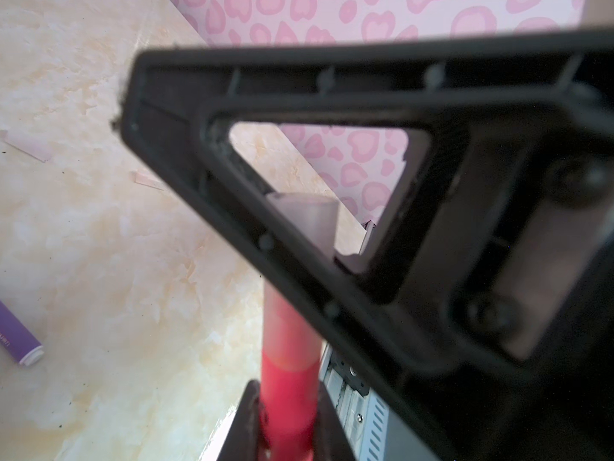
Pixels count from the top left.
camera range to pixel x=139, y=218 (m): 0.313
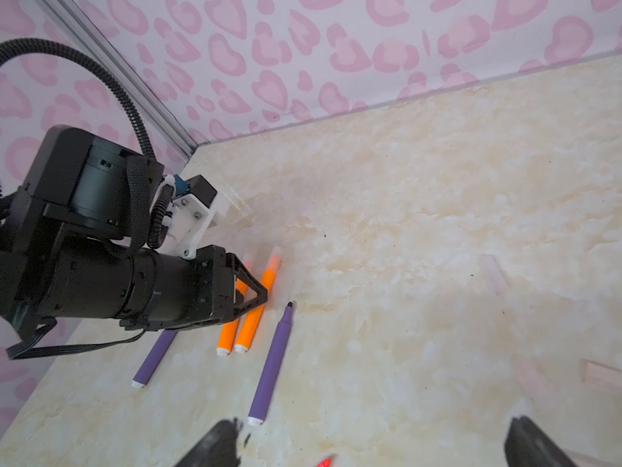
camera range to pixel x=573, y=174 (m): 0.314
